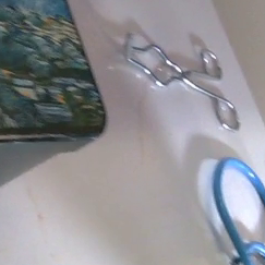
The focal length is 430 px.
the spot at pixel column 123, row 71 distance from lens - 0.38 m.
nearer item, the spot at pixel column 4, row 60 vs the spot at pixel column 248, row 15 - The spot at pixel column 4, row 60.
nearer the camera, the spot at pixel column 203, row 149 or the spot at pixel column 249, row 165 - The spot at pixel column 203, row 149.
the spot at pixel column 72, row 45 camera range - 0.18 m.
distance between the spot at pixel column 4, row 60 and the spot at pixel column 249, row 165 - 0.41 m.
the spot at pixel column 136, row 59 depth - 0.41 m.
